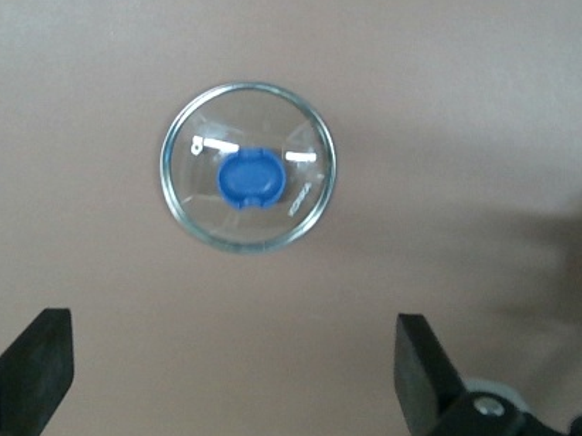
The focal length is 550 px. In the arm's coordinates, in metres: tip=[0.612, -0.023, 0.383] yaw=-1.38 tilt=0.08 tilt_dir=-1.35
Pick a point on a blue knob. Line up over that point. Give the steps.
Blue knob: at (251, 174)
Where the gripper would land: (230, 175)
Offset right in the image ≈ 0.019 m
Offset up in the image ≈ 0.001 m
Image right, in the arm's axes = (cos(yaw), sin(yaw)) = (cos(-1.38), sin(-1.38)) = (0.190, -0.982)
Image up, in the arm's axes = (-sin(yaw), cos(yaw)) = (0.982, 0.190)
Move = offset right * image right + offset up * image up = 0.019 * (0.190, -0.982) + 0.001 * (0.982, 0.190) = (0.005, -0.018) m
Target = tip + move = (0.612, -0.023) + (0.005, -0.018) = (0.617, -0.041) m
Length of the move = sqrt(0.005^2 + (-0.018)^2) = 0.019 m
Lined up before moving (within 0.02 m)? 0.019 < 0.02, so yes
